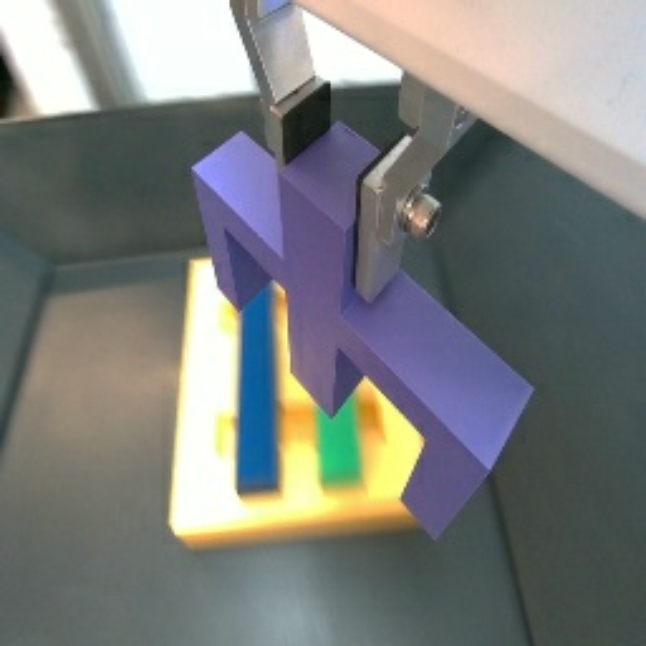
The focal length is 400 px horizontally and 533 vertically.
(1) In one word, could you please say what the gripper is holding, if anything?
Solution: Block
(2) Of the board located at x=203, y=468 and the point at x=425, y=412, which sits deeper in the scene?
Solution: The board located at x=203, y=468.
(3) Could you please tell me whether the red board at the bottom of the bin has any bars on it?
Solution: The board is actually yellow rather than red, and it has a blue bar and a green bar on it.
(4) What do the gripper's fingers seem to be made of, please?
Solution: The gripper's fingers seem to be made of metal.
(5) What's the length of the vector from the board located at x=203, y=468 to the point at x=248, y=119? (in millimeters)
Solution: 293 mm.
